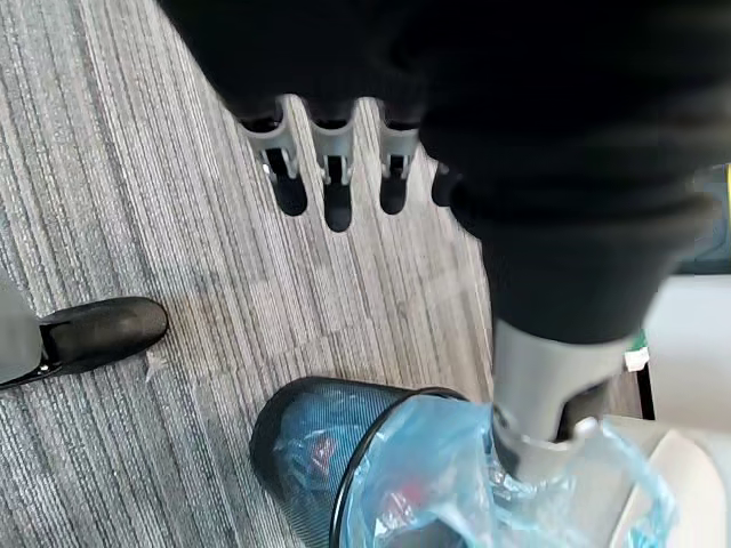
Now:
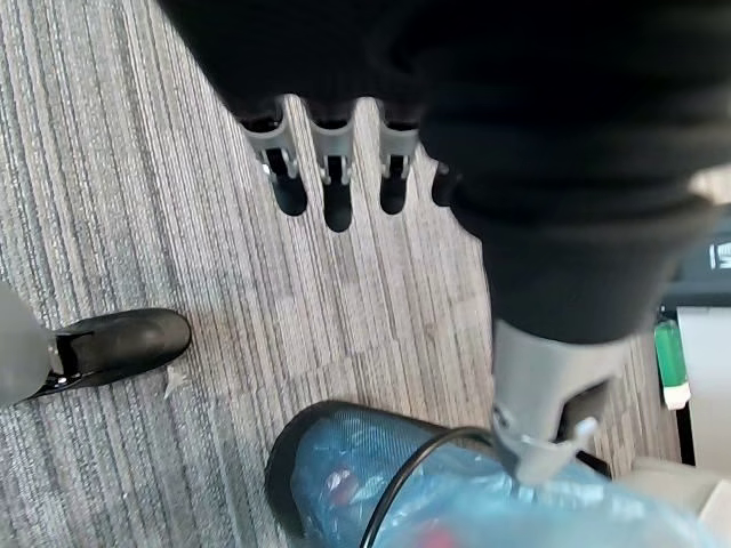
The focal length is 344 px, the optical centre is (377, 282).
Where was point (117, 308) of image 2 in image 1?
[92, 298]
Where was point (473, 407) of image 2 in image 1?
[445, 376]
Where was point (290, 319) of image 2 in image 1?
[265, 302]
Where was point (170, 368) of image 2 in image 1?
[150, 353]
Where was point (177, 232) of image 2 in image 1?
[147, 222]
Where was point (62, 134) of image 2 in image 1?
[24, 128]
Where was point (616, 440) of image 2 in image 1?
hidden
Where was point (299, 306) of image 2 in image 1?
[274, 290]
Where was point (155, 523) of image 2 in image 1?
[147, 497]
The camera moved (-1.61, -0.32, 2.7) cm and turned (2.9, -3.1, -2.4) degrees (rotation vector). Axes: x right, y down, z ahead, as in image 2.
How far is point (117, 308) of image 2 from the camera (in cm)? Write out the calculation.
In image 1: (92, 298)
Lens distortion: small
With the camera's turn undone = (92, 298) rotated by (-2.9, 3.1, 2.4) degrees = (121, 303)
Disparity in y = 303 - 308 = -5 px, too small to triangulate
Depth ≈ 36.9 cm
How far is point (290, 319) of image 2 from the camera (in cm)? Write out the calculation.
In image 1: (265, 302)
Lens distortion: small
With the camera's turn undone = (265, 302) rotated by (-2.9, 3.1, 2.4) degrees = (284, 315)
Disparity in x = 284 - 290 = -6 px, too small to triangulate
Depth ≈ 47.5 cm
